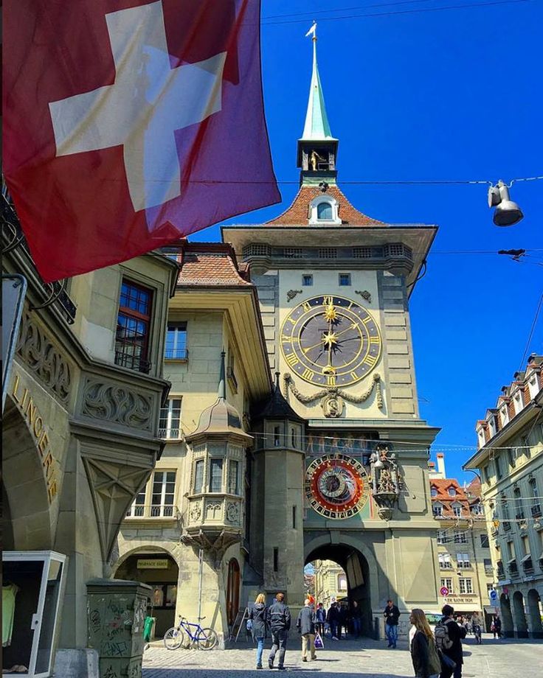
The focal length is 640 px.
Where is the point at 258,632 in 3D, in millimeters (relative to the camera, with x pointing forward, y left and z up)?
(13961, 283, -6443)

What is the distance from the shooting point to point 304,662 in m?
15.4

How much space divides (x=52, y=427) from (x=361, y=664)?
10.9 meters

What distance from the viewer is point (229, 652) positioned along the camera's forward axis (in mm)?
16484

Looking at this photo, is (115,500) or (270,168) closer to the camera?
(270,168)

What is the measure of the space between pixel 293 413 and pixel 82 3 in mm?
24809

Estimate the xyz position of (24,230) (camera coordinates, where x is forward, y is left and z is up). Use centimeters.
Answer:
(411, 159, 70)

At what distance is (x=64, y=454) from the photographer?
8.93 meters

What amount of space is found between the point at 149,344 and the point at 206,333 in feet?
30.8

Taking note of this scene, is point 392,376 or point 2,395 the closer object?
point 2,395

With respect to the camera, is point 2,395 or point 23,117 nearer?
point 2,395

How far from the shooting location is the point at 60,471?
876 centimetres

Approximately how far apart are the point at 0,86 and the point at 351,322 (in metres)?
30.6

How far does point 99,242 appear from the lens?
4438mm

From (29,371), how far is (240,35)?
15.1 feet

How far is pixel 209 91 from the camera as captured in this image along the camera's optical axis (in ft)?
16.2

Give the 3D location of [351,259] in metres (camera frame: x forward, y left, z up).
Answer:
(34.75, -4.37, 4.33)

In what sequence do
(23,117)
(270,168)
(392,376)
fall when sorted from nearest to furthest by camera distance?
(23,117) → (270,168) → (392,376)

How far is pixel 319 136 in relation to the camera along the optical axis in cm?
4541

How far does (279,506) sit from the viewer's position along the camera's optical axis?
25.9 meters

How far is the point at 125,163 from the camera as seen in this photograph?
14.9 ft

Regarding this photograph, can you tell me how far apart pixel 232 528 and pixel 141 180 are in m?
14.9

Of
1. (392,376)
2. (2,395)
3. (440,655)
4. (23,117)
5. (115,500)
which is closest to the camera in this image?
(2,395)
